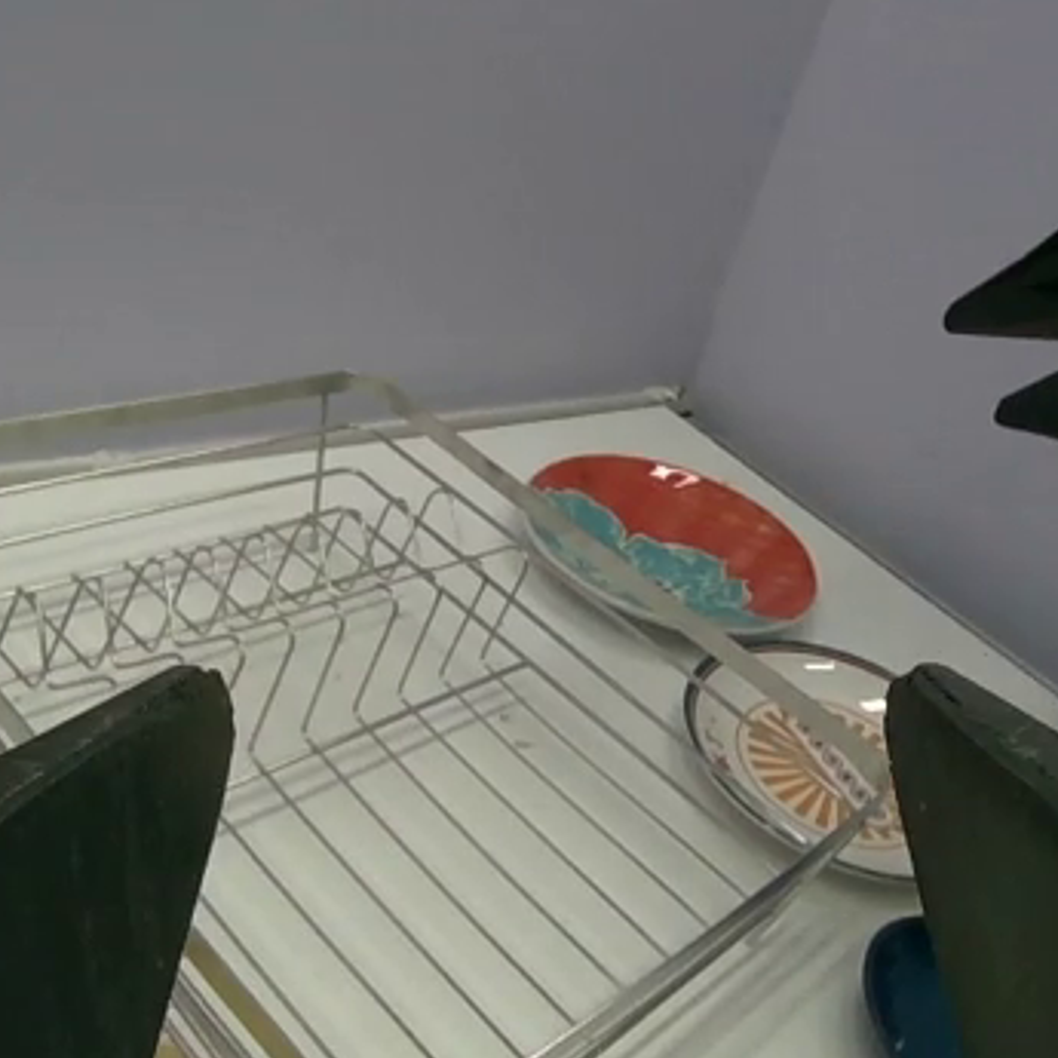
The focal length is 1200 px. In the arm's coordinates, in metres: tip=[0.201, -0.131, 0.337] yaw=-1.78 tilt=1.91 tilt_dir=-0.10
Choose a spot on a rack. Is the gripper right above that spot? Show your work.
Rack: pixel (476, 866)
Going straight down, the gripper lands: below the picture
Gap right in the picture ≈ 0.038 m
Gap up in the picture ≈ 0.292 m
Picture right, in the arm's axes = (cos(yaw), sin(yaw)) = (cos(-1.78), sin(-1.78)) = (-0.208, -0.978)
Picture up, in the arm's axes = (-sin(yaw), cos(yaw)) = (0.978, -0.208)
Move = gap right · picture right + gap up · picture up = 0.038 · (-0.208, -0.978) + 0.292 · (0.978, -0.208) = (0.278, -0.098) m
Target = tip + move = (0.201, -0.131) + (0.278, -0.098) = (0.479, -0.229) m
Distance to move = √(0.278² + (-0.098)²) = 0.295 m
Lined up (within 0.02 m)? 0.295 ≥ 0.02, so no
